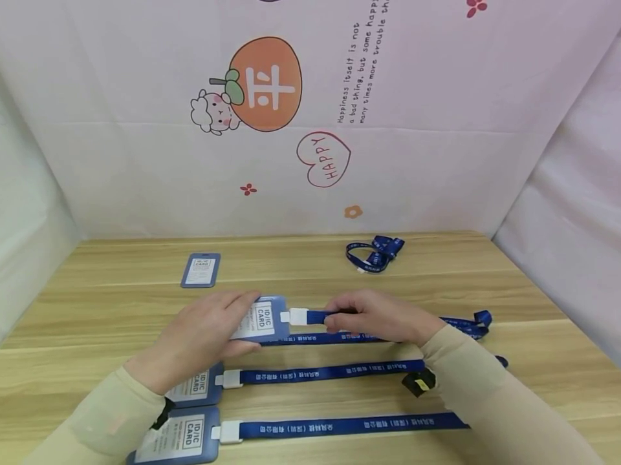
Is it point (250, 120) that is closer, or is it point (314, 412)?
point (314, 412)

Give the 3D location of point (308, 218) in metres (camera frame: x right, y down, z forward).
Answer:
(-0.006, -0.038, 0.742)

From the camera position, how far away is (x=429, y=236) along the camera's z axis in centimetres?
80.3

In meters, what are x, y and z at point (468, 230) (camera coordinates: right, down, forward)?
(0.415, -0.006, 0.844)

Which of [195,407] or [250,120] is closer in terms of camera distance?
[195,407]

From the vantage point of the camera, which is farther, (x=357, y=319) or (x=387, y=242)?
(x=387, y=242)

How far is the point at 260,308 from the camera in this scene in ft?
1.42

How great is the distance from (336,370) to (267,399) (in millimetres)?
117

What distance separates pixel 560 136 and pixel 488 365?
0.58m

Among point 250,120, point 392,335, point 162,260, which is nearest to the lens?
point 392,335

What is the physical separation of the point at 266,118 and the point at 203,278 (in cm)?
37.1

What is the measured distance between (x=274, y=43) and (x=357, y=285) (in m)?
0.51

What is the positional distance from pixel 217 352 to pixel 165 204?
42.4 cm

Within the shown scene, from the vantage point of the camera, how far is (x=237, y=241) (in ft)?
2.40

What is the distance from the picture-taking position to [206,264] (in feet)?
2.15

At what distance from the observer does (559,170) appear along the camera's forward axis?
2.196 ft

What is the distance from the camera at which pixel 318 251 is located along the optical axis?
2.351 ft

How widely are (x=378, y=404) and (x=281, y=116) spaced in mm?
539

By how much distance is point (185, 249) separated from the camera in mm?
694

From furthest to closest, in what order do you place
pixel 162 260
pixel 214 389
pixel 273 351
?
pixel 162 260
pixel 273 351
pixel 214 389

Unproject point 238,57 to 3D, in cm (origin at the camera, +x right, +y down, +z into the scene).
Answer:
(-11.4, -30.8, 47.8)

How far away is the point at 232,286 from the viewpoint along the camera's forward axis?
0.62 meters

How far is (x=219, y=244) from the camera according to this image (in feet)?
2.36
